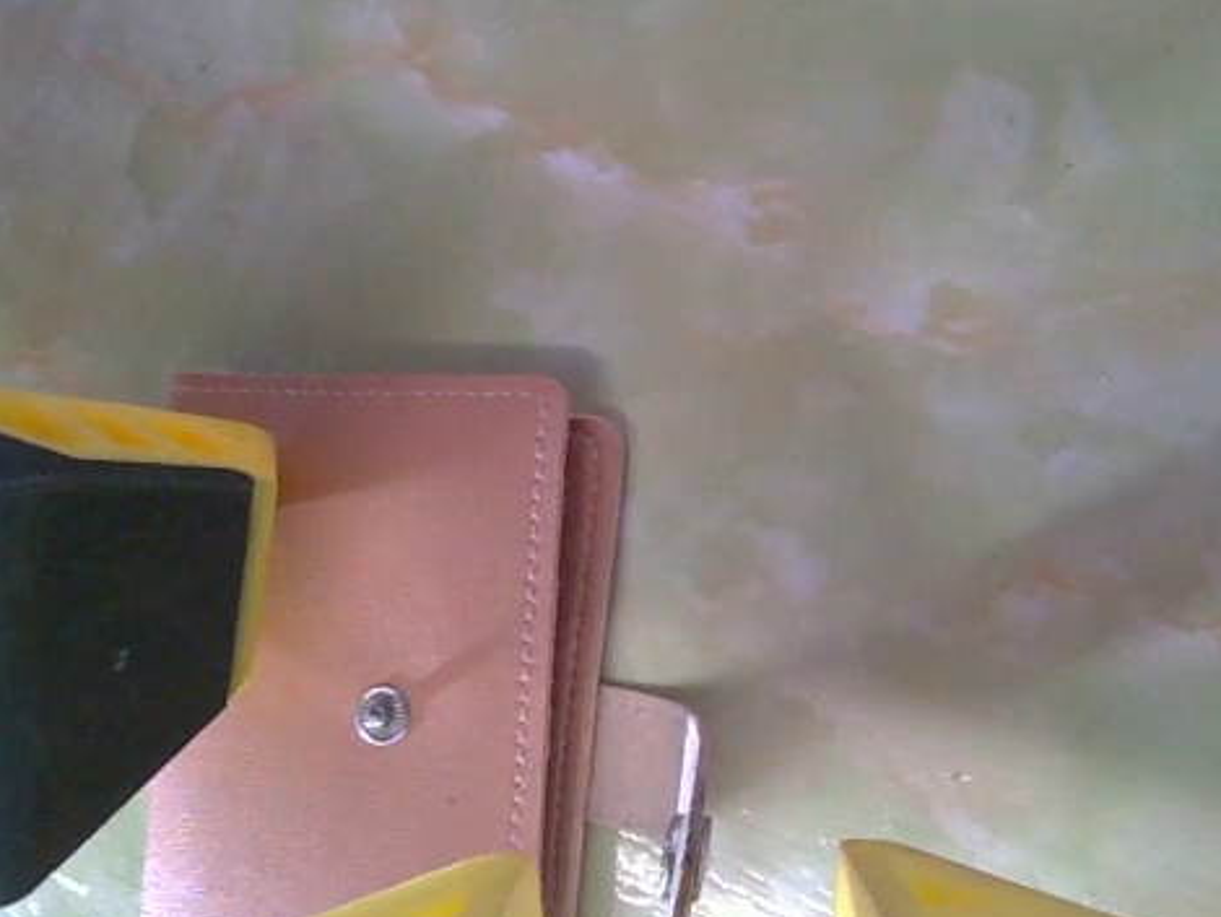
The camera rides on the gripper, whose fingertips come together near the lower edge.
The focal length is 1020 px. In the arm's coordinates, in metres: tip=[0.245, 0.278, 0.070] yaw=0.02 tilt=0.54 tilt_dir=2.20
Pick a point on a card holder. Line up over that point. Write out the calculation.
Card holder: at (427, 718)
Spot straight below the gripper: (814, 743)
Error right in the image ~ -0.060 m
Error up in the image ~ 0.003 m
Image right, in the arm's axes = (cos(yaw), sin(yaw)) = (cos(0.02), sin(0.02)) = (1.000, 0.020)
Image up, in the arm's axes = (-sin(yaw), cos(yaw)) = (-0.020, 1.000)
Move = error right * image right + error up * image up = -0.060 * (1.000, 0.020) + 0.003 * (-0.020, 1.000) = (-0.060, 0.002) m
Target = tip + move = (0.245, 0.278) + (-0.060, 0.002) = (0.185, 0.280) m
Distance to move = sqrt((-0.060)**2 + 0.002**2) = 0.060 m
Lined up already (within 0.02 m)? 0.060 >= 0.02, so no
